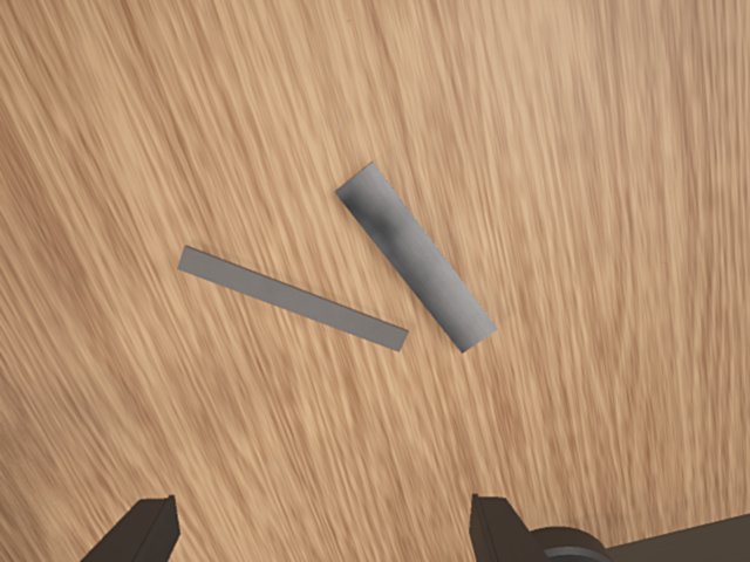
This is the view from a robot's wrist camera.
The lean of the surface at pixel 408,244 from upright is 90 deg.
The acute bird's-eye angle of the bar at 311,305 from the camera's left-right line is 23 deg.
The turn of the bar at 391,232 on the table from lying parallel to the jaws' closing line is 52 deg.
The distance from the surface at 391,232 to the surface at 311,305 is 62 mm.
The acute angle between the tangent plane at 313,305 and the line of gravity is 90 deg.
